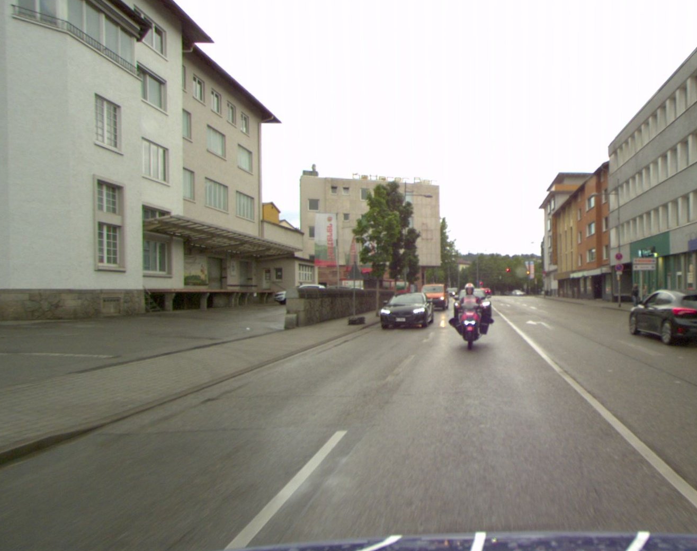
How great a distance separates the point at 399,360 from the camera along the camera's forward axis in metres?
11.4

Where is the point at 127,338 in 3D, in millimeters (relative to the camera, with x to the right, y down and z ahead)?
(-6253, 1935, 16904)

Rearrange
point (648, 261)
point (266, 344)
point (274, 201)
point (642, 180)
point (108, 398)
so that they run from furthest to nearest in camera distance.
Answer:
point (274, 201), point (642, 180), point (648, 261), point (266, 344), point (108, 398)

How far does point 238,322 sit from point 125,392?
13.4 metres

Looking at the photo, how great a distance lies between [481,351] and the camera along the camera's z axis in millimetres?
11758

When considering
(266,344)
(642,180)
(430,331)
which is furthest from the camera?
(642,180)

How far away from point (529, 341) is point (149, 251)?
25018 millimetres

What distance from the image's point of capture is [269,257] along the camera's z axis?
1878 inches

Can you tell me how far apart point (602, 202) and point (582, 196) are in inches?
353

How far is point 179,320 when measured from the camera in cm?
2370

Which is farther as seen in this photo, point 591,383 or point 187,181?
point 187,181

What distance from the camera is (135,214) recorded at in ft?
88.3

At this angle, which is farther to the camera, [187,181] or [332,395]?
[187,181]

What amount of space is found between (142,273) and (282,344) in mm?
14080

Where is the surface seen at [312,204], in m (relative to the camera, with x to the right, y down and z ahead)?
(-3.57, -8.74, 63.41)

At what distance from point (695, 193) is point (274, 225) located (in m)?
37.7

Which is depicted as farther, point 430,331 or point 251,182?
point 251,182

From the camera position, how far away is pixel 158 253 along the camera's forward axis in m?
32.2

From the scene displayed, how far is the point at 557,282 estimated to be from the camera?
69.8m

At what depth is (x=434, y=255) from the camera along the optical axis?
211 ft

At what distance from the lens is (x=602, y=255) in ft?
141

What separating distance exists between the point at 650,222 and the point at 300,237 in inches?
1457

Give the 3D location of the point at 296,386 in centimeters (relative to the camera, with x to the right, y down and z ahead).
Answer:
(-79, 199, 912)
